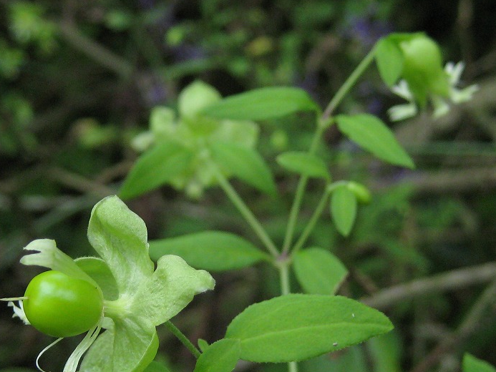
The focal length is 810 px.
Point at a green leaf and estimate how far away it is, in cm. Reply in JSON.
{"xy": [304, 328], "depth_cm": 8.7}
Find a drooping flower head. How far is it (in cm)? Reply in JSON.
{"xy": [121, 302], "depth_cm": 9.1}
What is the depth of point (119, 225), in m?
0.088
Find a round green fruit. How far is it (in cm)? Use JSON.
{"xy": [62, 305], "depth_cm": 8.5}
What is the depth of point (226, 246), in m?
0.114
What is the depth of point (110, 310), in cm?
9.0
